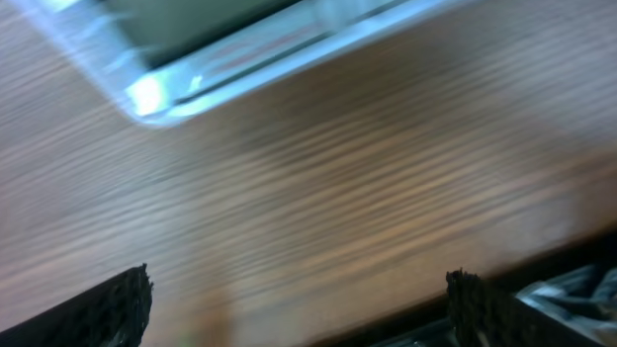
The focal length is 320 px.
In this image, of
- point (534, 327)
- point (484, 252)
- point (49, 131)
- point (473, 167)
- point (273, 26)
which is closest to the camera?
point (534, 327)

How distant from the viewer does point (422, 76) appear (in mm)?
142

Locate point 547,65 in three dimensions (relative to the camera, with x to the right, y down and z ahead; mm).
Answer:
(115, -52, 153)

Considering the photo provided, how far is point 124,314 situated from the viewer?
3.24 inches

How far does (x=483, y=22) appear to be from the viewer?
0.132 metres

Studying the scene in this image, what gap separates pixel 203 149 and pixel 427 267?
19.5 cm

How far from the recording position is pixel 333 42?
4.30 inches

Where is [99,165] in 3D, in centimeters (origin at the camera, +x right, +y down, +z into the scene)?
(-8.9, -0.3, 13.5)

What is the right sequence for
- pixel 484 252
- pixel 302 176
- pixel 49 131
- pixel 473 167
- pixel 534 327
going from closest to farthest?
1. pixel 534 327
2. pixel 49 131
3. pixel 302 176
4. pixel 473 167
5. pixel 484 252

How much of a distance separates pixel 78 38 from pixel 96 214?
0.091 metres

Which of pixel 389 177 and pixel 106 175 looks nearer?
pixel 106 175

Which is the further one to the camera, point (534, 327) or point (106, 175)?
point (106, 175)

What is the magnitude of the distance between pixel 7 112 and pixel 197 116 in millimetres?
65

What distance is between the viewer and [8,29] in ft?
0.327

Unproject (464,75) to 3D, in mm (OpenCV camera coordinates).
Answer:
(71, -45, 147)

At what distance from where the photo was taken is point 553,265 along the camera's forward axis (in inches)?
11.22

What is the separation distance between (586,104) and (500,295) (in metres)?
0.160

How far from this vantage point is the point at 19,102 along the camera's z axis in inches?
4.45

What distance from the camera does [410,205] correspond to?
0.196 meters

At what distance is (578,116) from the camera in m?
0.179

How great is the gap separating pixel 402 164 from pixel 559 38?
0.294ft

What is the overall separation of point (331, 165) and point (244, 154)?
0.044m
